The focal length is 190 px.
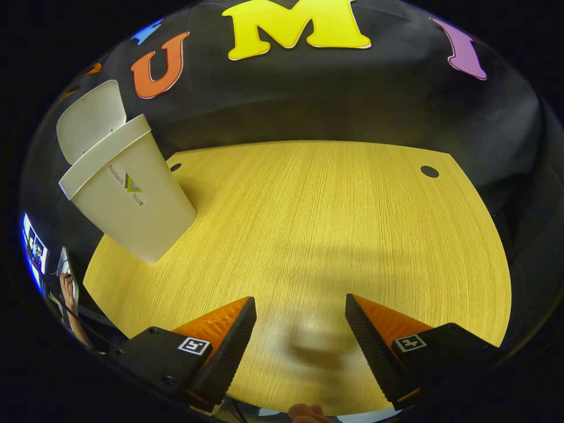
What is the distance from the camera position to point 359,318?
0.10 meters

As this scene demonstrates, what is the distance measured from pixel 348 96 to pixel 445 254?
454 mm

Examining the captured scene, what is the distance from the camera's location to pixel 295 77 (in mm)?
352

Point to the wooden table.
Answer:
[334,224]

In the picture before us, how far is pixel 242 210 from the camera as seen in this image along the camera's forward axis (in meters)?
0.39

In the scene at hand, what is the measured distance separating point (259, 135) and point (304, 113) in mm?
167

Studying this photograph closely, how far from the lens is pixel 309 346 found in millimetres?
191

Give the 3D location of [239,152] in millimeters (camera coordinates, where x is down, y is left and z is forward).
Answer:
(-217, 141, 573)

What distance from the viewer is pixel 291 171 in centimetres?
45.1

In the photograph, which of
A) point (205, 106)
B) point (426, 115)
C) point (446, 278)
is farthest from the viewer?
point (205, 106)

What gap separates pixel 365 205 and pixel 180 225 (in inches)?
15.09

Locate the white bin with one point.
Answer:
[127,194]

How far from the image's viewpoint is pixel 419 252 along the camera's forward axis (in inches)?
9.76

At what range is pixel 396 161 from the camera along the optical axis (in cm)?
41.8

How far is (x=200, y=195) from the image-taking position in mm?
459

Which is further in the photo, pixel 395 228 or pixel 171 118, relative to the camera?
pixel 171 118

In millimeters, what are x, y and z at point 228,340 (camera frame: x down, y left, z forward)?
(82, 33, 80)

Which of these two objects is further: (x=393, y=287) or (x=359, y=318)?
(x=393, y=287)

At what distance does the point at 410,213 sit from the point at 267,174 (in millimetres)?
344

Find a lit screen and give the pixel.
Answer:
(32,247)
